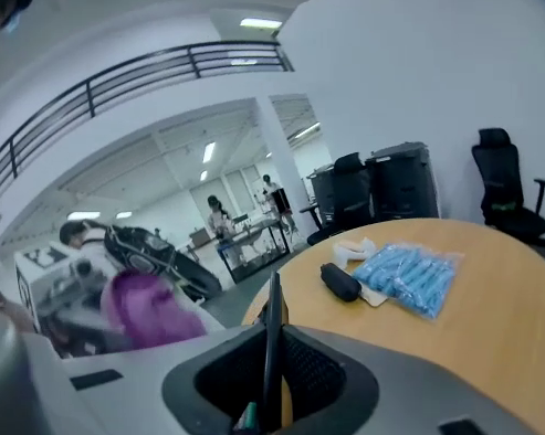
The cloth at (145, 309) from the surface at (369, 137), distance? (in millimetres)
The distance is about 2605 mm.
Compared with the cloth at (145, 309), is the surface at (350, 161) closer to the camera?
no
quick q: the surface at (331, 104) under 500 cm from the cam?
yes
